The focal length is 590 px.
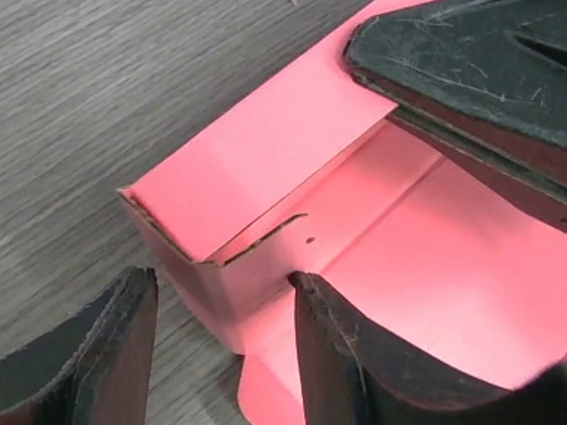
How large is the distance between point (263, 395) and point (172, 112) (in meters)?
0.098

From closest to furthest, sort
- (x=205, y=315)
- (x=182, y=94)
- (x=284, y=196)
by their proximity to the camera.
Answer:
(x=284, y=196) < (x=205, y=315) < (x=182, y=94)

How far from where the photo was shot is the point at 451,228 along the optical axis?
0.215m

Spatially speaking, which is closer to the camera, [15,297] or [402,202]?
[15,297]

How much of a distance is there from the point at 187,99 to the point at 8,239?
7.4 centimetres

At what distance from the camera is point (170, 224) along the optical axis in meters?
0.121

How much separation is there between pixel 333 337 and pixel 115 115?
4.81 inches

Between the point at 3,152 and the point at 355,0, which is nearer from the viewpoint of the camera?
the point at 3,152

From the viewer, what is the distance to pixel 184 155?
0.125 m

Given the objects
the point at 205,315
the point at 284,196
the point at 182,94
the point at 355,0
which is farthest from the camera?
the point at 355,0

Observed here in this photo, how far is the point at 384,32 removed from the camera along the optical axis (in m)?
0.130

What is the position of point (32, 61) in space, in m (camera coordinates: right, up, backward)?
(-0.081, 0.048, -0.181)

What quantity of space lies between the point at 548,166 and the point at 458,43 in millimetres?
33

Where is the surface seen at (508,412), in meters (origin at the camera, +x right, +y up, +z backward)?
(0.016, -0.014, -0.042)

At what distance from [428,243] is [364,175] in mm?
33

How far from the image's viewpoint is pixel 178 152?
125mm

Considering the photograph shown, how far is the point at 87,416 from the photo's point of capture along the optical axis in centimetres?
7.3

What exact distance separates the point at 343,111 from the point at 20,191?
0.106m

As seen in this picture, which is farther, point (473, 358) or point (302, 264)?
point (473, 358)

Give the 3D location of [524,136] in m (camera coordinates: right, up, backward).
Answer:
(0.050, 0.016, -0.125)

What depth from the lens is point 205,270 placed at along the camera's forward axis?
0.419 feet

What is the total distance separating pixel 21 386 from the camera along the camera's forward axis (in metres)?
0.073

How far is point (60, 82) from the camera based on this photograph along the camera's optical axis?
18.4 cm
